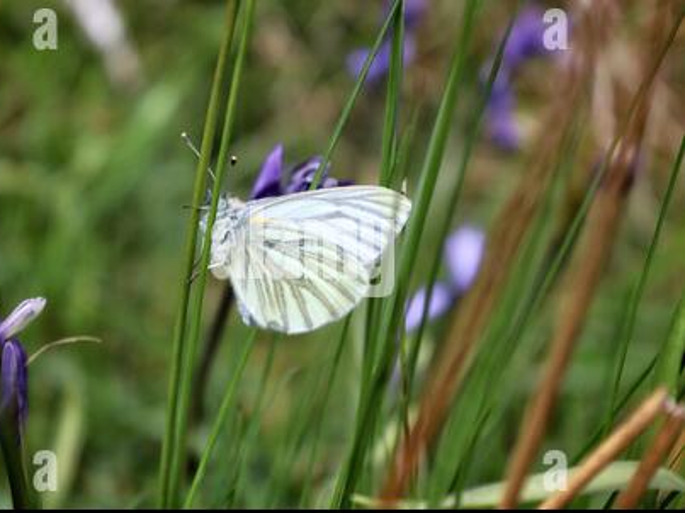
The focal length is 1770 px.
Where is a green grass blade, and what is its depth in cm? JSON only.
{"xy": [218, 422], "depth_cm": 22.6}
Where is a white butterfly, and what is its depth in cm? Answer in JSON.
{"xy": [305, 252], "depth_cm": 26.4}
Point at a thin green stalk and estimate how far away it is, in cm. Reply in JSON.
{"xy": [454, 199], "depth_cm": 23.0}
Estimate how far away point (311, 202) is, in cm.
25.0
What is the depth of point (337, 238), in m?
0.25
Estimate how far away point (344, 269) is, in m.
0.25
